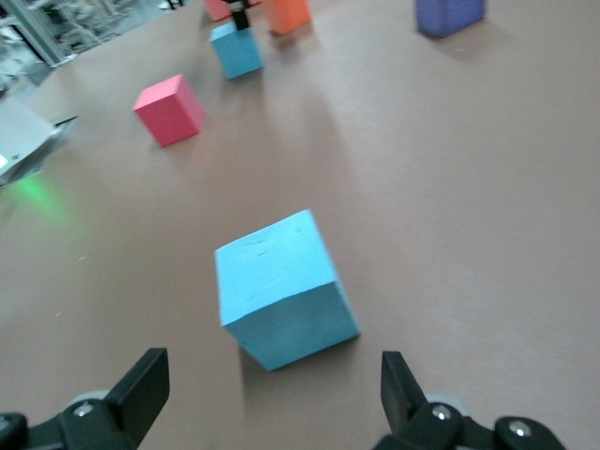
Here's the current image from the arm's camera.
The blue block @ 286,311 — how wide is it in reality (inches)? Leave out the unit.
2.5
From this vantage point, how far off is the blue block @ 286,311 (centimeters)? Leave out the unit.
18.9
